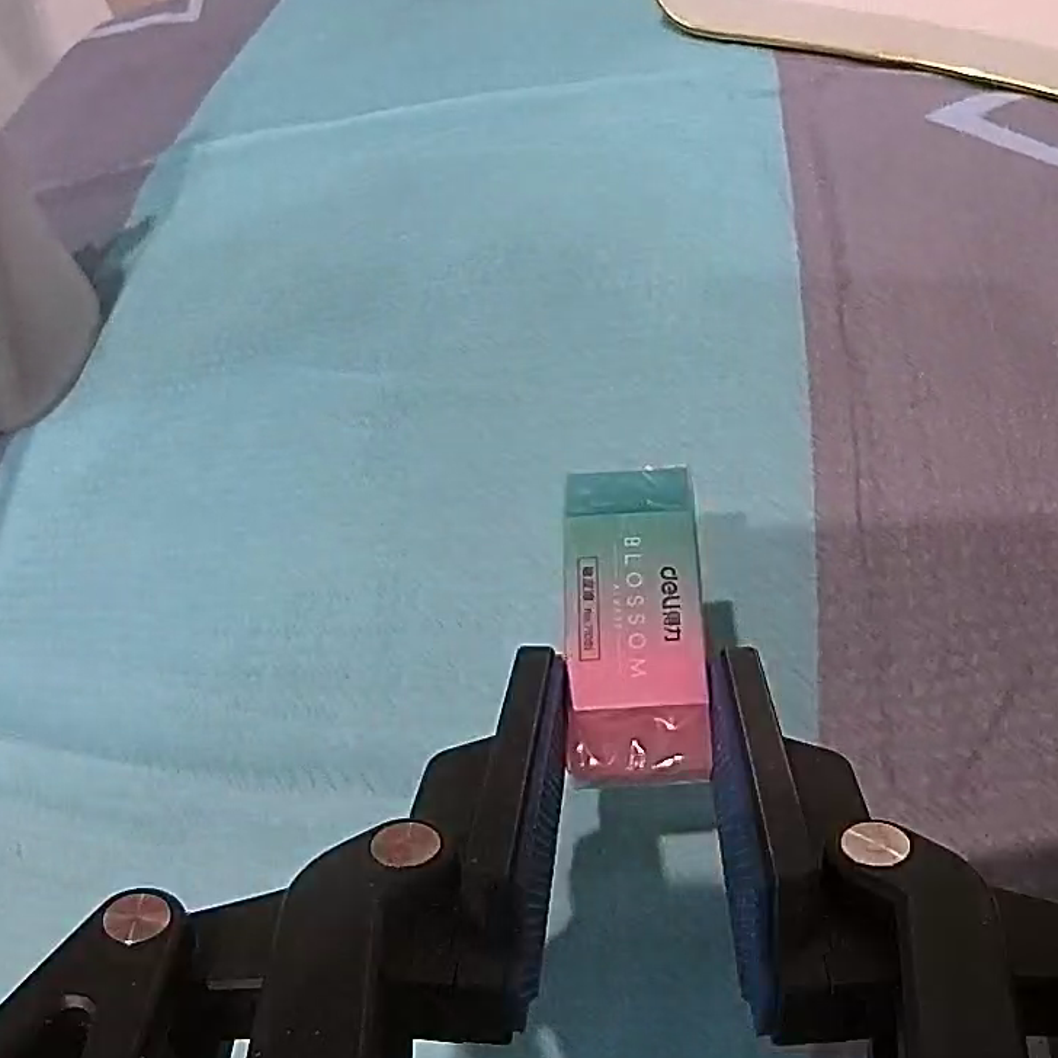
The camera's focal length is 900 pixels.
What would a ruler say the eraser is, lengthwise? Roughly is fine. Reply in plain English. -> I'd say 2 in.
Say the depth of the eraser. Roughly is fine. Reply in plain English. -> Depth: 5 in.
